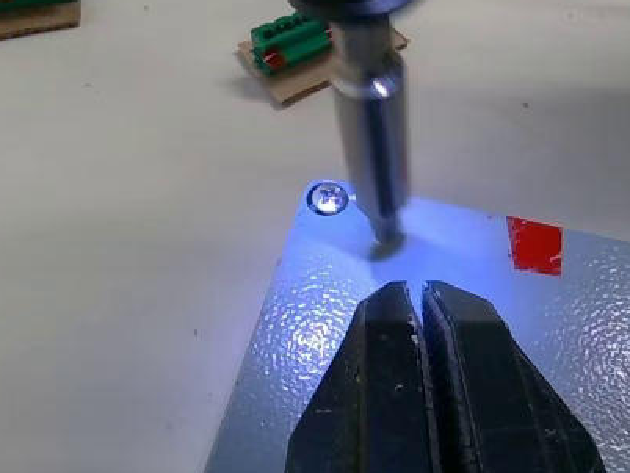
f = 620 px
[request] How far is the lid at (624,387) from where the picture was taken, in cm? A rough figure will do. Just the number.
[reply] 9
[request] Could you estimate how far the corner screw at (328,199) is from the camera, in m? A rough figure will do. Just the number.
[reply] 0.11
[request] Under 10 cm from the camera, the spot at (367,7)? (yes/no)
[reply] Yes
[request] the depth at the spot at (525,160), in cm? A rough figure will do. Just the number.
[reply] 17
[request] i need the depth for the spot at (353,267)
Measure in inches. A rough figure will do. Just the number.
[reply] 4
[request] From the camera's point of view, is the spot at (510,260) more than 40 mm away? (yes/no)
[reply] Yes
